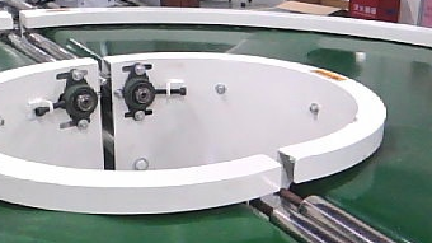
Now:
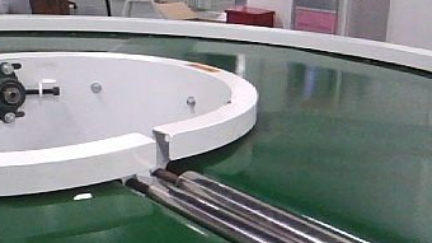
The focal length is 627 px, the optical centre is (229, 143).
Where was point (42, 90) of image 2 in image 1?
[170, 90]
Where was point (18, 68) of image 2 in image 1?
[149, 68]
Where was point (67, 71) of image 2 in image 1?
[194, 72]
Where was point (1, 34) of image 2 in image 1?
[133, 27]
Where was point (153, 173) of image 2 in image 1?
[276, 193]
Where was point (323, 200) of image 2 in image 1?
out of view
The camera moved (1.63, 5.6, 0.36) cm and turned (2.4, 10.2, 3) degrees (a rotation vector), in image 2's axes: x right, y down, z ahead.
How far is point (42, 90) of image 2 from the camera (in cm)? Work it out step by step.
Match in image 1: (170, 90)
Lens distortion: small
With the camera's turn undone = (170, 90) rotated by (-2.4, -10.2, -3) degrees = (52, 121)
Disparity in y = 121 − 90 = 31 px
Pixels from centre = 121 − 143 = -22 px
Depth = (focal length × move down − pixels from centre × move ahead) ÷ disparity = (627 × 5.6 − (-22) × 0.36) ÷ 31 = (3511.2 − (-7.92)) ÷ 31 = 3519.12 ÷ 31 = 113.5 cm
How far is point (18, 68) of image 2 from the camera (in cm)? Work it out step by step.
Match in image 1: (149, 68)
Lens distortion: small
With the camera's turn undone = (149, 68) rotated by (-2.4, -10.2, -3) degrees = (29, 100)
Disparity in y = 100 − 68 = 32 px
Pixels from centre = 100 − 143 = -43 px
Depth = (focal length × move down − pixels from centre × move ahead) ÷ disparity = (627 × 5.6 − (-43) × 0.36) ÷ 32 = (3511.2 − (-15.48)) ÷ 32 = 3526.68 ÷ 32 = 110.2 cm
